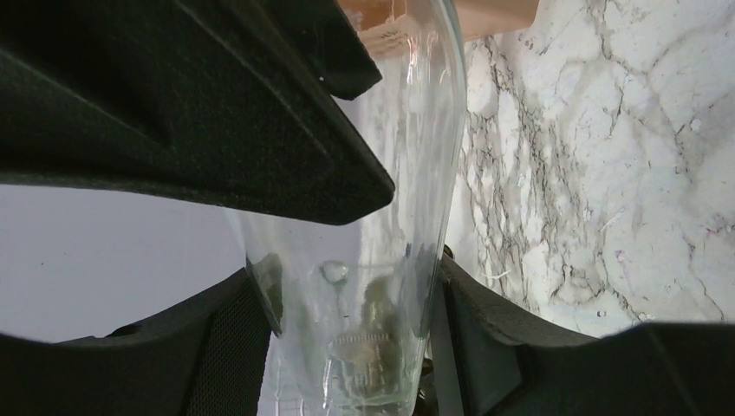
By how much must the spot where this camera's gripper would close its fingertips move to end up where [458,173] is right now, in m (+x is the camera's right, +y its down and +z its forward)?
(0.098, -0.059, 0.240)

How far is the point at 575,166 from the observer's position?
0.25 meters

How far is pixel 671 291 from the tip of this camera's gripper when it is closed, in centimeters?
16.4

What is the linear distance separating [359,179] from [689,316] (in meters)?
0.20

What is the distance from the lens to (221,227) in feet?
2.15

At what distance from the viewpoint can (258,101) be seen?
5.4 centimetres

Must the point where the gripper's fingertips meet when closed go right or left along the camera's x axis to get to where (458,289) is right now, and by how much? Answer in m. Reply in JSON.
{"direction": "right", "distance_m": 0.031}

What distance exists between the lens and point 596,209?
23.1cm

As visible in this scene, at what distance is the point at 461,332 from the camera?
0.09 metres

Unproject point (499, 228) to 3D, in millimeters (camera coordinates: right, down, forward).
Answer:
(109, 13, 318)

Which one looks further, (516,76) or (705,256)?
(516,76)

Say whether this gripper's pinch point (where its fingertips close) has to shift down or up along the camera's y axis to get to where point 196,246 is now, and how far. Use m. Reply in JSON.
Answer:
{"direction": "down", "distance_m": 0.039}

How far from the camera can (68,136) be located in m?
0.06

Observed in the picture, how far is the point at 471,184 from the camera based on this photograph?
36.3cm

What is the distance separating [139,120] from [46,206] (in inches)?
27.55

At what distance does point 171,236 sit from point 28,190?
0.21 m

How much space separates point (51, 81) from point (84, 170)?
1.5cm

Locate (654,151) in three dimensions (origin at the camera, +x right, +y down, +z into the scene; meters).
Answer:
(0.152, -0.033, 0.199)

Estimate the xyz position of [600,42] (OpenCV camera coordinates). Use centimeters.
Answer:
(14.6, -10.9, 23.7)

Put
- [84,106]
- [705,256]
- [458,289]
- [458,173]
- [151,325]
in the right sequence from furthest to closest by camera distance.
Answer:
[458,173] > [705,256] > [458,289] > [151,325] > [84,106]

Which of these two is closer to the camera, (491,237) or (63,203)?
(491,237)

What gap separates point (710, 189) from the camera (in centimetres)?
17.4

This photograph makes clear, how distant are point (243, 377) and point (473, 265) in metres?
0.29

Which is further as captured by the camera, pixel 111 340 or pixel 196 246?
pixel 196 246

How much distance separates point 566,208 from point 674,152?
0.07 metres

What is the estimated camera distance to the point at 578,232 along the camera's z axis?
24.2 cm

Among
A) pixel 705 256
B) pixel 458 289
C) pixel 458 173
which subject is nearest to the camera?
pixel 458 289
